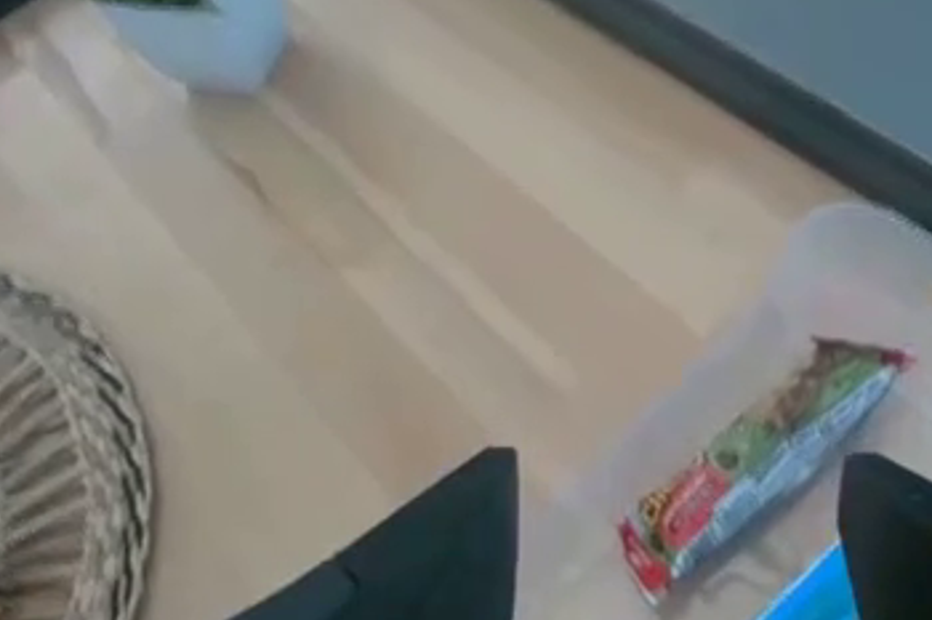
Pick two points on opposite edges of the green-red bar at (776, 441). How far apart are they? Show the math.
Actual span ≈ 12.6 cm
Edge pixels: (634, 573), (881, 346)
Span in pixels = √((881 − 634)² + (573 − 346)²) = 335 px
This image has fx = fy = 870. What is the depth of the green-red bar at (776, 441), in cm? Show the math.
Depth = focal length × actual span ÷ span in pixels = 870 × 12.6 ÷ 335 = 32.7 cm
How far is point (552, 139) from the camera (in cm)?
44.1
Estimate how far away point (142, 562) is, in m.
0.358
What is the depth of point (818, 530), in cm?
32.5
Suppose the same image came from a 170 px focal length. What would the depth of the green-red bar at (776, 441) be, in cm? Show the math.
Depth = focal length × actual span ÷ span in pixels = 170 × 12.6 ÷ 335 = 6.4 cm
